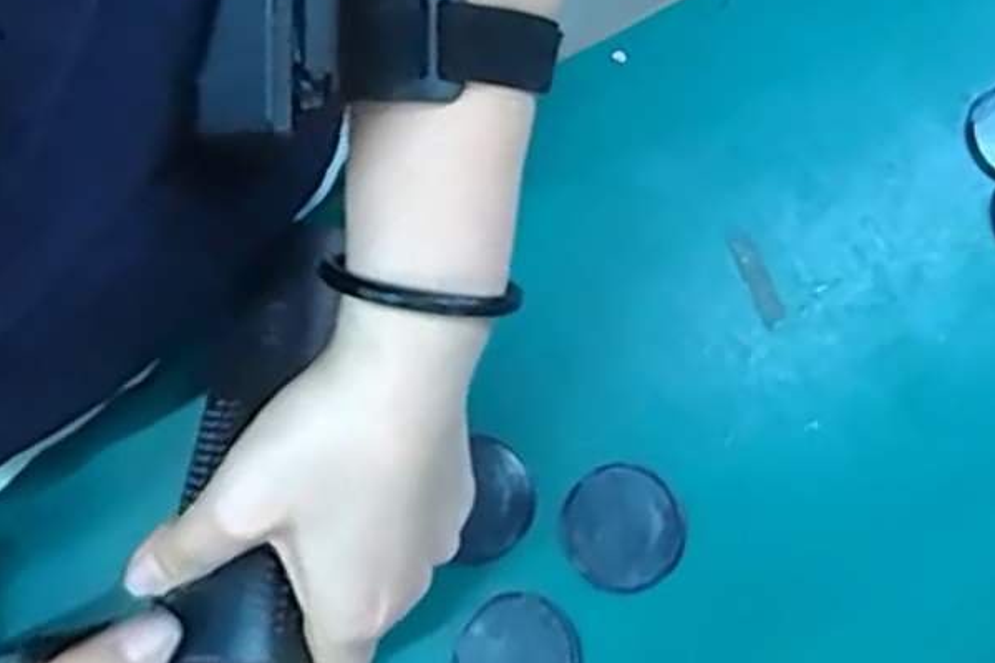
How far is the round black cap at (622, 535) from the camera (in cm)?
45.6
